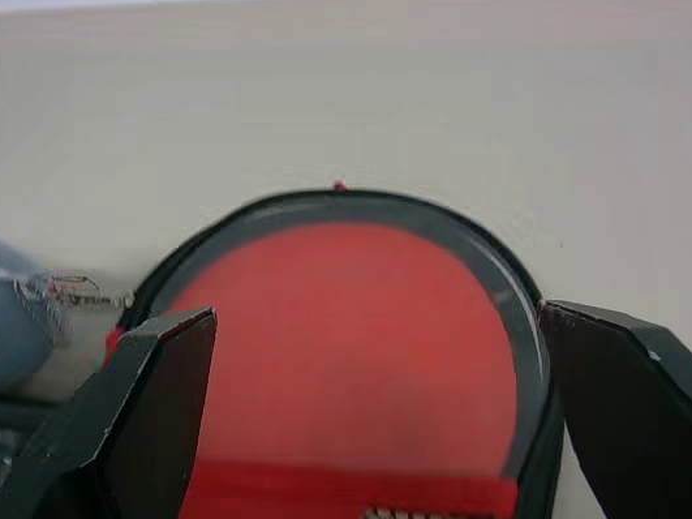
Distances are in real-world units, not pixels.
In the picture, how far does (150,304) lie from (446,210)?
13.9 cm

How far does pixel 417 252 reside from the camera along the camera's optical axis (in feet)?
0.72

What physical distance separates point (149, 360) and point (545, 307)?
77 mm

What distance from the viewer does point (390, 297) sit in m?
0.20

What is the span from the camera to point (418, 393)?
0.568 ft

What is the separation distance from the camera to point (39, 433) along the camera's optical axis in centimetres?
5.9

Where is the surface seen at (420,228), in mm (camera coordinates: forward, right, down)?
(229, 32, -13)

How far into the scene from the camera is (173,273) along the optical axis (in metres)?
0.21

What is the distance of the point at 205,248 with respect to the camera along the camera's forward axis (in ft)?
0.73

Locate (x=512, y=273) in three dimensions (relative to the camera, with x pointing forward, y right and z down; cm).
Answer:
(21.2, 6.7, 0.6)

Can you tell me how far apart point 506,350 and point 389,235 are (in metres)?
0.07

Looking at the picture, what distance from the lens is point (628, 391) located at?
0.08 m

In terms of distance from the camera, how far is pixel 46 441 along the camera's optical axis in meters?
0.06

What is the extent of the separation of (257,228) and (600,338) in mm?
169

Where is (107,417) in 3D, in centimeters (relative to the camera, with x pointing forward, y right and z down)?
(6.1, -2.9, 1.9)

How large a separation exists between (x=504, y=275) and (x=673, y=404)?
14.5 centimetres

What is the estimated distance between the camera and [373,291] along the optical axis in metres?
0.21
